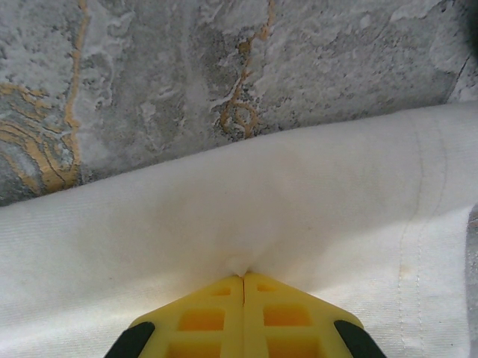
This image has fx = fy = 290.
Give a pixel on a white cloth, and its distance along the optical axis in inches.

x=261, y=202, 3.0 inches

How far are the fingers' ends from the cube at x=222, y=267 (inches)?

cube not visible

